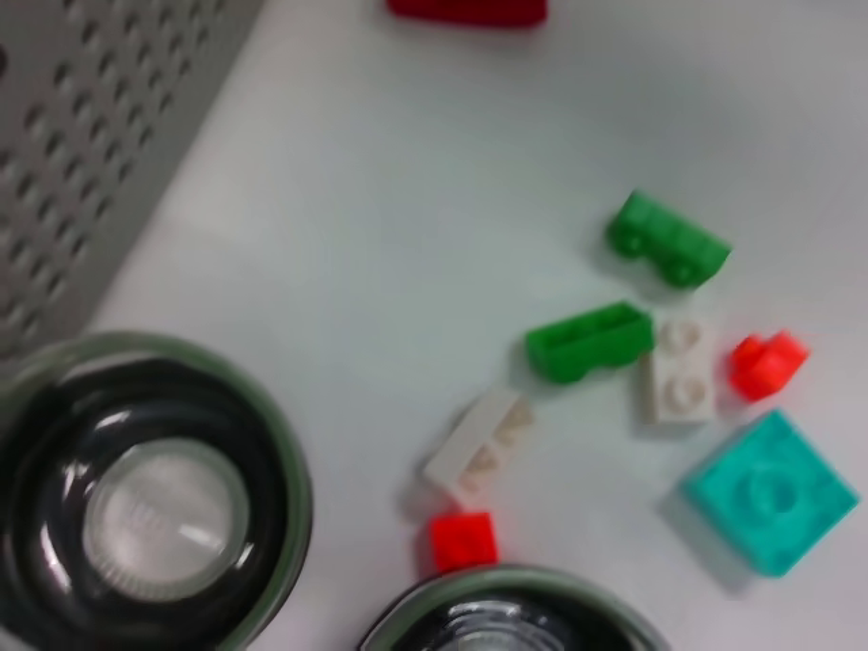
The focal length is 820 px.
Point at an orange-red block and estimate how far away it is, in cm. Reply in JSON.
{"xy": [764, 365], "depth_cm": 22.1}
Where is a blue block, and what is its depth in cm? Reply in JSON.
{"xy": [766, 491], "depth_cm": 21.7}
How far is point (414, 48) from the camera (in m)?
0.26
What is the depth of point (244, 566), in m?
0.21
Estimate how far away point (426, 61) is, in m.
0.25
